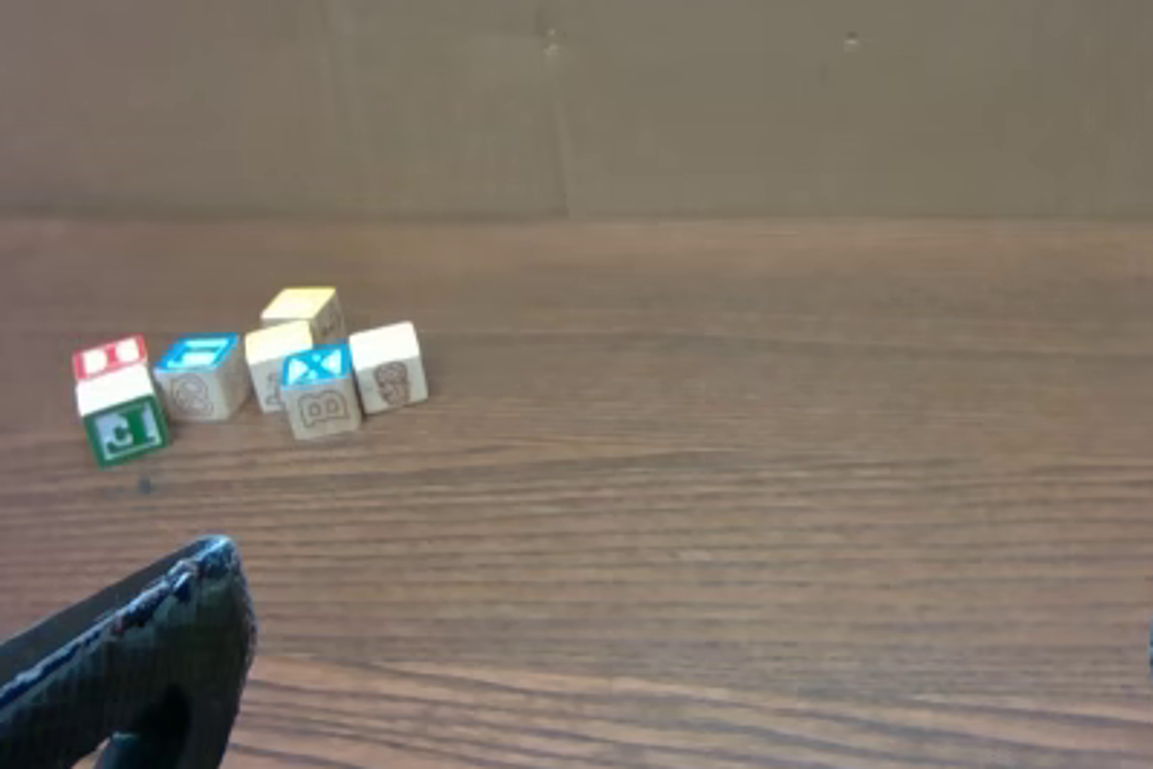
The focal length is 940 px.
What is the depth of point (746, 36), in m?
0.588
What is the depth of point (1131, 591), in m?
0.326
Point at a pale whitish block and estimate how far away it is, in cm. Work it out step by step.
Position in the image: (388, 351)
Endpoints: (380, 327), (396, 406)
Size in pixels = sqrt((396 - 380)**2 + (406 - 327)**2) = 81 px
Real size ~ 3.9 cm
Distance from the camera = focal length * real size / size in pixels = 940 * 3.9 / 81 = 45.3 cm
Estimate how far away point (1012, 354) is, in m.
0.467
